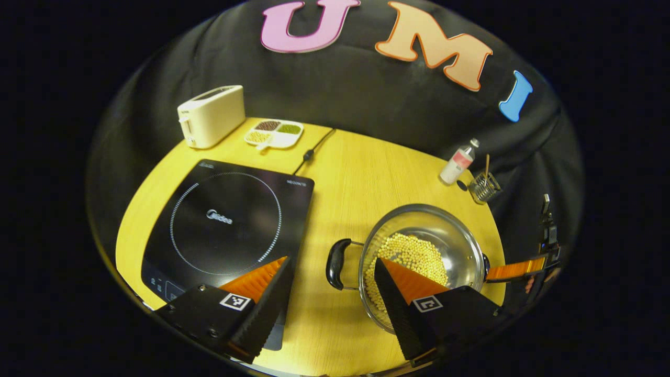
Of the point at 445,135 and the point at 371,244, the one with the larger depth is the point at 445,135.
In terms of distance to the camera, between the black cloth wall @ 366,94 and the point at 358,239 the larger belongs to the black cloth wall @ 366,94.
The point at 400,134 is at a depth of 50.2 centimetres.
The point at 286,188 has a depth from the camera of 28.1 centimetres.
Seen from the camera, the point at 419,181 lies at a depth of 43.5 centimetres.
